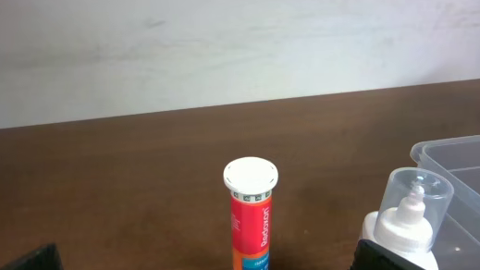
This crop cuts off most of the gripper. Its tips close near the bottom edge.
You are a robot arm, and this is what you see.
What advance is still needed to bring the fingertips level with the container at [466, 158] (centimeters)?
16.6
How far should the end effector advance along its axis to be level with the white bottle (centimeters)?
7.6
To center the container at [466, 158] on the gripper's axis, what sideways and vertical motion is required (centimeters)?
right by 23.0, down by 5.1
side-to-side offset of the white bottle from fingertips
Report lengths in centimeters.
right by 12.0
